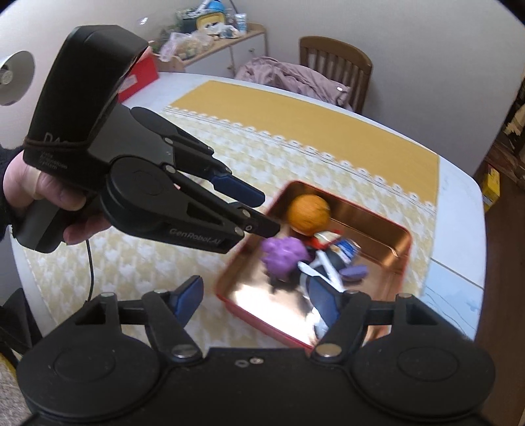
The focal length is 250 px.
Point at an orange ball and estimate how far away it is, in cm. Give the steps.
Location: (308, 212)
Edges: (288, 209), (329, 220)
Size in pixels = √((329 − 288)² + (220 − 209)²) = 42 px
Actual size ≈ 5.5 cm
Depth = focal length × actual size ÷ size in pixels = 250 × 5.5 ÷ 42 = 32.7 cm
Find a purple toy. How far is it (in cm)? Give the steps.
Location: (283, 253)
Edges: (266, 267), (299, 239)
Size in pixels = √((299 − 266)² + (267 − 239)²) = 43 px
Actual size ≈ 5.0 cm
Depth = focal length × actual size ÷ size in pixels = 250 × 5.0 ÷ 43 = 29.1 cm
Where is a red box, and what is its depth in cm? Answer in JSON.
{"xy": [143, 74], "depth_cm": 68.5}
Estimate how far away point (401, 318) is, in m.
0.069
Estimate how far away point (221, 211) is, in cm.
15.3
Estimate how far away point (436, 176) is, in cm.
39.5
